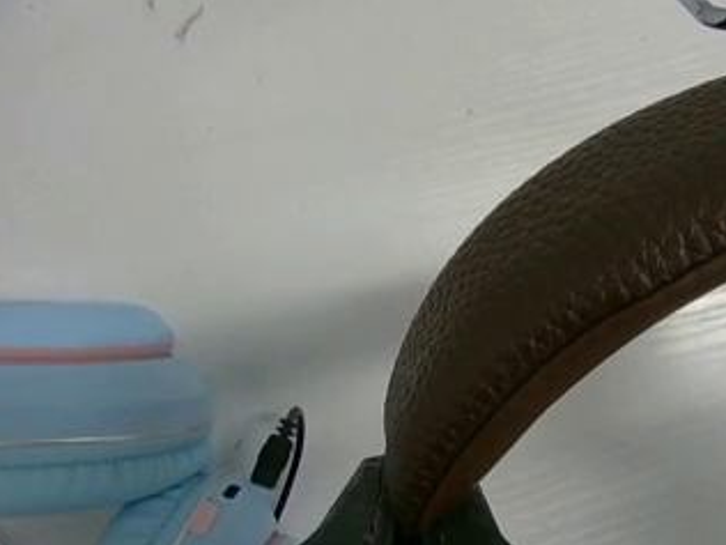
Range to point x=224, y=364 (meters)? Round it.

0.30 m

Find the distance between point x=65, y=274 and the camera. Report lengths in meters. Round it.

0.31 m

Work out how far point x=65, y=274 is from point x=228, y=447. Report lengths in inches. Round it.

3 in

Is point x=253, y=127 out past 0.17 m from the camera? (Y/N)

Y

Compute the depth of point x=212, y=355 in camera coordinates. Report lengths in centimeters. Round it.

30 cm

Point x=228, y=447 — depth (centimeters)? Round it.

30 cm

